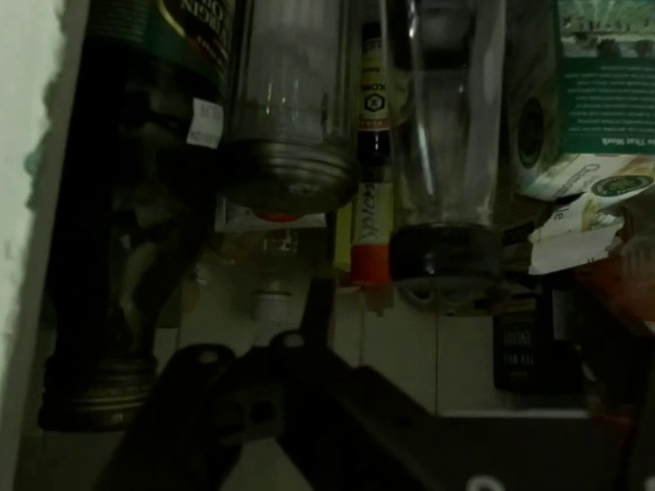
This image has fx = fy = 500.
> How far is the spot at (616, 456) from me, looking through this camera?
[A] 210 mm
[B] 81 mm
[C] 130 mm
[B] 81 mm
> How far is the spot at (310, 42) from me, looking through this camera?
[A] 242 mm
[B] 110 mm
[A] 242 mm
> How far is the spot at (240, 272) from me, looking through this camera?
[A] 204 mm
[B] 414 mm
[B] 414 mm
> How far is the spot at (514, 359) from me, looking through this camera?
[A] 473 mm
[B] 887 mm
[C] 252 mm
[A] 473 mm
